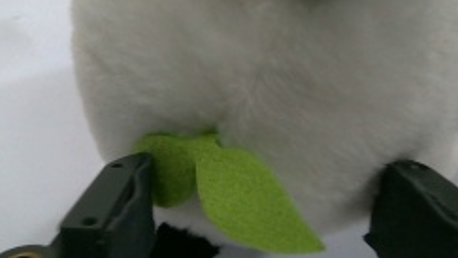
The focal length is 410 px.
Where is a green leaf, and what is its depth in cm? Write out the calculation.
Pixel: (244, 194)
Opposite edges: (136, 145), (310, 227)
Size in the image = √((310 - 136)² + (227 - 145)²) = 192 px
Real size ≈ 5.1 cm
Depth = focal length · real size / size in the image = 410 · 5.1 / 192 = 10.9 cm
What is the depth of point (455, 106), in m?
0.111
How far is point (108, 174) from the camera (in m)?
0.088
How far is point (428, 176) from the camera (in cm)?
8.5
